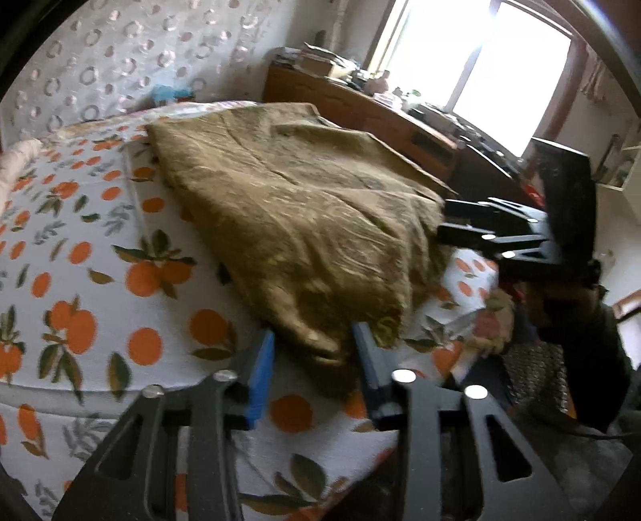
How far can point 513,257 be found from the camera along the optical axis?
129 millimetres

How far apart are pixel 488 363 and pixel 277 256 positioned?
21.66 inches

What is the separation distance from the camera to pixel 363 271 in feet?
0.416

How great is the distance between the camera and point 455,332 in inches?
6.86

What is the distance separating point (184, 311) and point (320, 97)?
187.5cm

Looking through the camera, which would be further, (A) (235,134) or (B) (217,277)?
(A) (235,134)

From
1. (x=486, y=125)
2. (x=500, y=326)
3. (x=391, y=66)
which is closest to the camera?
(x=500, y=326)

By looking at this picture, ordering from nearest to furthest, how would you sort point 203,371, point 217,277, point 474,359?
point 203,371, point 217,277, point 474,359

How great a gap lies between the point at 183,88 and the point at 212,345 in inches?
84.94

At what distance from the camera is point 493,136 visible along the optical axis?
116.4 cm

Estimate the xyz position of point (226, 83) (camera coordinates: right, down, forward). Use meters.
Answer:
(-0.733, -1.582, 1.562)

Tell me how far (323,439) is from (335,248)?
0.097 meters

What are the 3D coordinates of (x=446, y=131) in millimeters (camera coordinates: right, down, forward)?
(869, -923, 1281)

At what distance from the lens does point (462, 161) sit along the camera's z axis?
0.673 m

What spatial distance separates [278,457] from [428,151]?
4.844 feet

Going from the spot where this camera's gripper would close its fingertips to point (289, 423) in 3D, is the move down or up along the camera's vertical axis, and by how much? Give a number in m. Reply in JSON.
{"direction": "down", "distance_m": 0.037}

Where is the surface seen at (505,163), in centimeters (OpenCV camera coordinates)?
(111.6, -63.3, 103.3)

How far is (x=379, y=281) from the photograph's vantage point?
126mm

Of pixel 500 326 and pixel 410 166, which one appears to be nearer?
pixel 410 166

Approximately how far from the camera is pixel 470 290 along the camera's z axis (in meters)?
0.218

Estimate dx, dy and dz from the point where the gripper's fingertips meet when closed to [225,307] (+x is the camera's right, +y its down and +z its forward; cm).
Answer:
(-4.9, -1.5, 0.1)

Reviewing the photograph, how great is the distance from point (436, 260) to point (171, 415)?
19.1 cm

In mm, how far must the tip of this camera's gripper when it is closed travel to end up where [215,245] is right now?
75

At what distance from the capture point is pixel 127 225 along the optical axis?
0.143 metres

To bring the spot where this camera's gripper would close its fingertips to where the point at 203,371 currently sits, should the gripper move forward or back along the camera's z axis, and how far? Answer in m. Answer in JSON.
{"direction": "back", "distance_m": 0.025}

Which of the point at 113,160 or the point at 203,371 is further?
the point at 113,160

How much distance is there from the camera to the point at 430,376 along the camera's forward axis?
0.142 metres
